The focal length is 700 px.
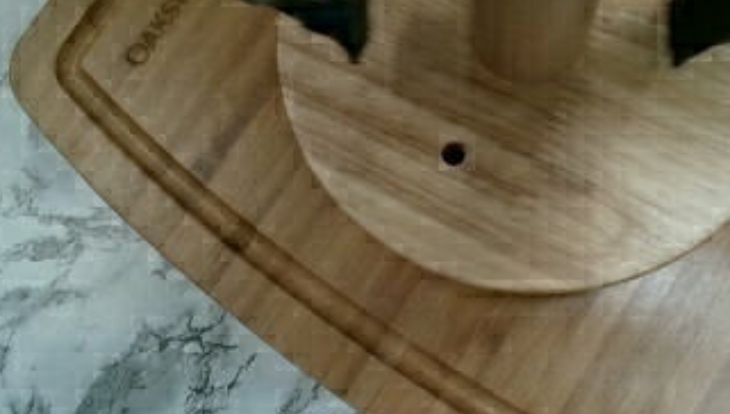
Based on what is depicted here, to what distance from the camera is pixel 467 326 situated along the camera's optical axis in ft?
0.671

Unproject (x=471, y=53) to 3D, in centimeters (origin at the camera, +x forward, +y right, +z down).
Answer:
(19.1, 2.9, -4.2)

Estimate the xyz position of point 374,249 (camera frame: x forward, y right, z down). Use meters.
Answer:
(0.212, 0.003, 0.013)

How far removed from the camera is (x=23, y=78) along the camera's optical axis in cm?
24.1

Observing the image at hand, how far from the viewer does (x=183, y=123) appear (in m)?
0.228

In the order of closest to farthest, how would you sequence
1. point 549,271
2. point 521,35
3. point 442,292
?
point 521,35, point 549,271, point 442,292

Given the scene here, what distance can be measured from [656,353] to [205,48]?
16.6cm

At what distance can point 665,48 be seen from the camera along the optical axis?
0.183 m

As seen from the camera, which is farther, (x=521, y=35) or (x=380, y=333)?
(x=380, y=333)

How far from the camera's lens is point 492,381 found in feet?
0.661

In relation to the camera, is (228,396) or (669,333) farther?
(228,396)

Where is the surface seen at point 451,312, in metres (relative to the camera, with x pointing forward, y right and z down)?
(0.206, 0.025, 0.031)

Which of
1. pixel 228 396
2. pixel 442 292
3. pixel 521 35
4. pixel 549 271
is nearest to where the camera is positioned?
pixel 521 35

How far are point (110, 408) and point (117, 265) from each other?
0.154ft

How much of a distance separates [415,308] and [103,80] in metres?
0.127

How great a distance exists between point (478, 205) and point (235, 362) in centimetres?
9.9

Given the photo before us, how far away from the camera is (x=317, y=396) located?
0.225 metres

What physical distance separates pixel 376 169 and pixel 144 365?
0.109m

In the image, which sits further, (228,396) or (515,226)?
(228,396)

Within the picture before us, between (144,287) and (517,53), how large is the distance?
0.484 feet

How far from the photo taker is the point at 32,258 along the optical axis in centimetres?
25.1

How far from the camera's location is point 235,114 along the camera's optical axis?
22.5 cm

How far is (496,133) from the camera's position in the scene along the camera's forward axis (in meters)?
0.187
